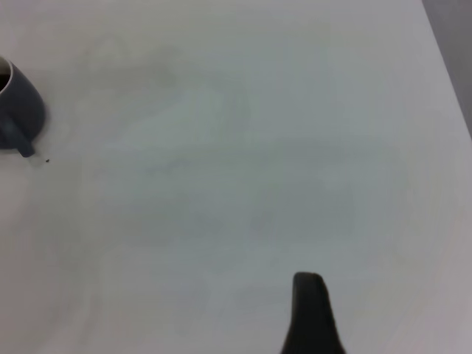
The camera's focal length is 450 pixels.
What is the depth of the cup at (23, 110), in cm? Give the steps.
Real size: about 9.7 cm
Opposite edges: (23, 74), (23, 156)
Size in pixels = 156 - 74 = 82 px
Depth = focal length * real size / size in pixels = 450 * 9.7 / 82 = 53.2 cm
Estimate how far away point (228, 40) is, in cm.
64.3
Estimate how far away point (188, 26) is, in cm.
65.9
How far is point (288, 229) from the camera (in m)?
0.499
